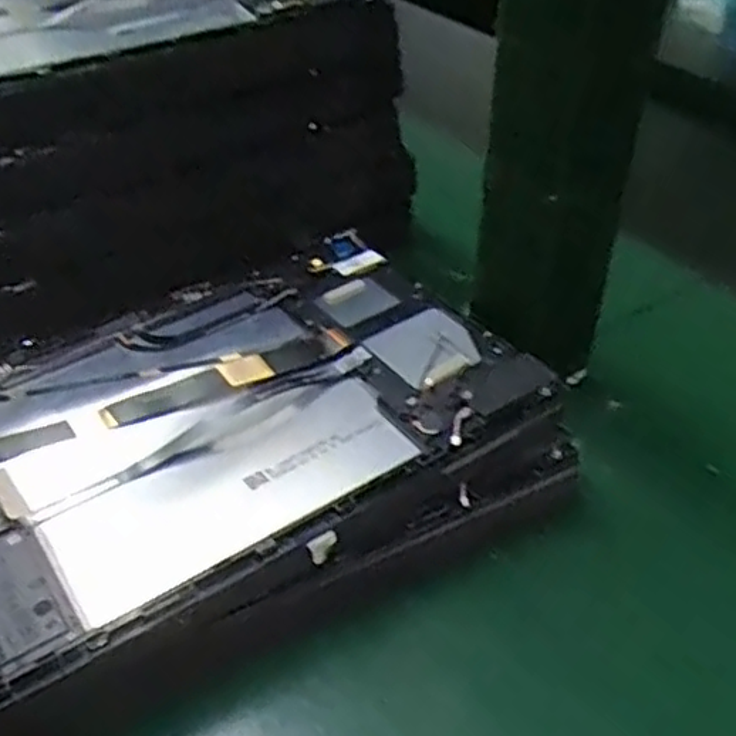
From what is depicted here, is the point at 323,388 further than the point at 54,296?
No

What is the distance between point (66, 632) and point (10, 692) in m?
0.022

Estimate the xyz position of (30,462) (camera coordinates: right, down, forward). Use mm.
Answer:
(-129, 36, 318)

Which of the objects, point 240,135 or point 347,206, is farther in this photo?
point 347,206

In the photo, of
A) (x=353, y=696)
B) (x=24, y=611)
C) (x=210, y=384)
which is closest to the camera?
(x=24, y=611)

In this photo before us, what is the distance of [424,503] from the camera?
305 mm

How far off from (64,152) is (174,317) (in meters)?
0.090

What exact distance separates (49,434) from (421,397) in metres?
0.144

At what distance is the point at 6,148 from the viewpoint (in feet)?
1.170

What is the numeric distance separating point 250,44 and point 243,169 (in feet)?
0.199

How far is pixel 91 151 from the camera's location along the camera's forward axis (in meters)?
0.388

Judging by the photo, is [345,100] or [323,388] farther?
[345,100]

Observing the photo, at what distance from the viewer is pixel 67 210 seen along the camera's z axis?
1.297ft

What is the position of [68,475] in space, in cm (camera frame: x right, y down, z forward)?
(-11.3, 4.1, 31.7)

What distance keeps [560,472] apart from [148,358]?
174 mm

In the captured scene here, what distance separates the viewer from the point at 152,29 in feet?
1.389

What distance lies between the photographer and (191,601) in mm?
264

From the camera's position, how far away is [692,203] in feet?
1.798

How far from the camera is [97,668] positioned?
0.828 ft

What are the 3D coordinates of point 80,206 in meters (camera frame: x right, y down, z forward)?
(-0.134, -0.075, 0.393)

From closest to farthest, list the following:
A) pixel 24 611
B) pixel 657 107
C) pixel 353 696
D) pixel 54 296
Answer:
pixel 24 611, pixel 353 696, pixel 54 296, pixel 657 107

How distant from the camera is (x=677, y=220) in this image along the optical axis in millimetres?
551

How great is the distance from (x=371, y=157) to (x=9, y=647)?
1.031 feet
